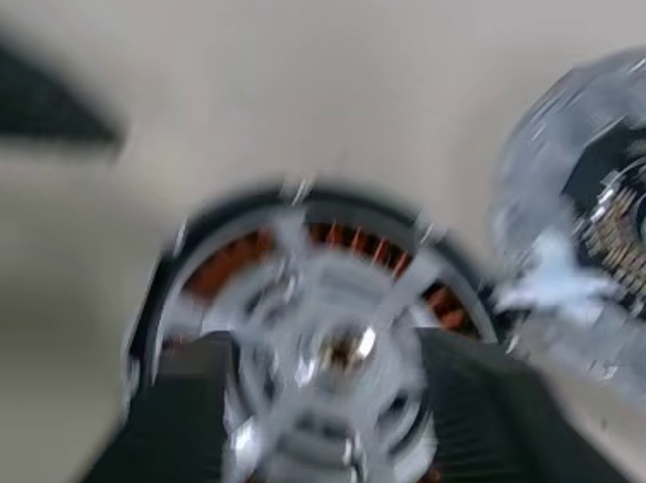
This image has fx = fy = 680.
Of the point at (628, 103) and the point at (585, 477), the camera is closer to the point at (585, 477).
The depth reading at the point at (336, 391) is fourteen centimetres.
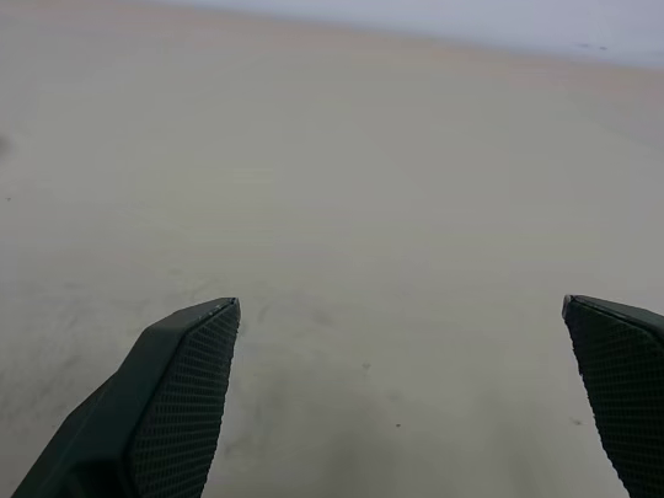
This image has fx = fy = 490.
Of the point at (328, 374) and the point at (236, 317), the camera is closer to the point at (236, 317).
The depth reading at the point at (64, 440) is six centimetres.
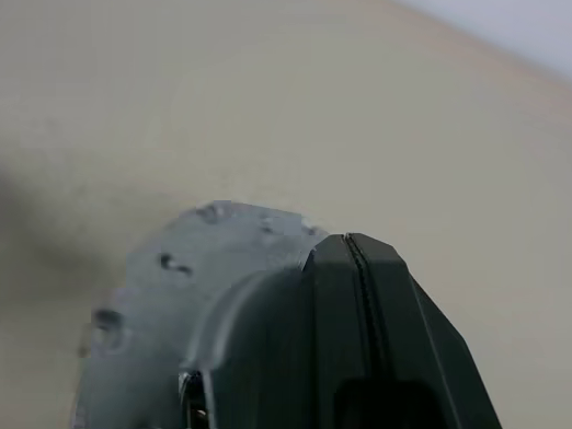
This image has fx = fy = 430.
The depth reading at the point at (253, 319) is eight centimetres.
